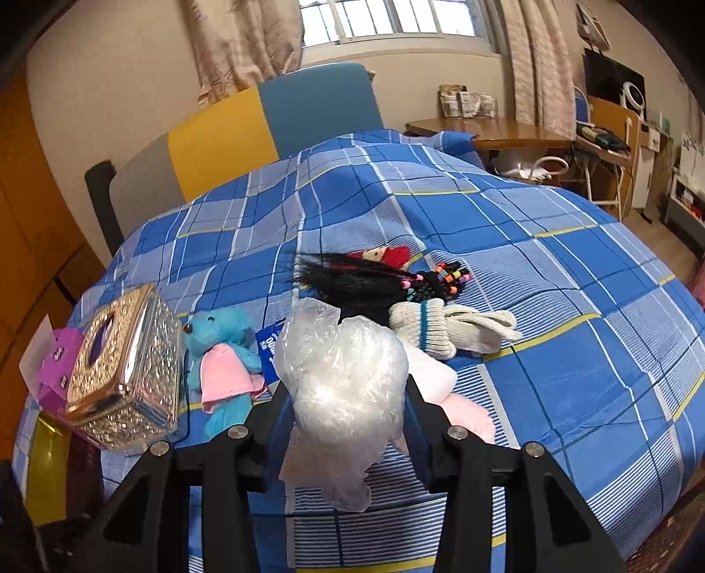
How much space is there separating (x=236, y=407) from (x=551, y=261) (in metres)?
0.398

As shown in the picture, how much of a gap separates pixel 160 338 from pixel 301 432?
22.8 cm

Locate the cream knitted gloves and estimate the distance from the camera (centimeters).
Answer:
[449, 326], 21.0 centimeters

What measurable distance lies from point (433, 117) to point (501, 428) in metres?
1.348

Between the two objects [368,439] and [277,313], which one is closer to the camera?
[368,439]

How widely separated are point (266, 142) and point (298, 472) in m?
0.939

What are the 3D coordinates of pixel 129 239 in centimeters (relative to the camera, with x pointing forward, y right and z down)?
(66.8, -72.3, -22.7)

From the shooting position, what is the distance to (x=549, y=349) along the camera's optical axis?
0.200 metres

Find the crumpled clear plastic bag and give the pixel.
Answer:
(347, 378)

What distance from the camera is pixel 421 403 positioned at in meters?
0.095

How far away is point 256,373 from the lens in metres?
0.248

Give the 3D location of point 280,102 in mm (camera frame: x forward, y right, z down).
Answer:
(698, -222, -694)

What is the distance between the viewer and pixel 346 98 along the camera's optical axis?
720mm

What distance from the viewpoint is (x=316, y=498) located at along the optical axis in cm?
16.3

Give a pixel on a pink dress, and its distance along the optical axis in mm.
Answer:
[224,357], 241 mm

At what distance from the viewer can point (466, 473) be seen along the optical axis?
5.6cm

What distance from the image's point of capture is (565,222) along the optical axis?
0.320 meters

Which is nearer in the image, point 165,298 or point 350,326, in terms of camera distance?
point 350,326

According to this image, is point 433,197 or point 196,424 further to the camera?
point 433,197

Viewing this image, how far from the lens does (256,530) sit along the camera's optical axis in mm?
146
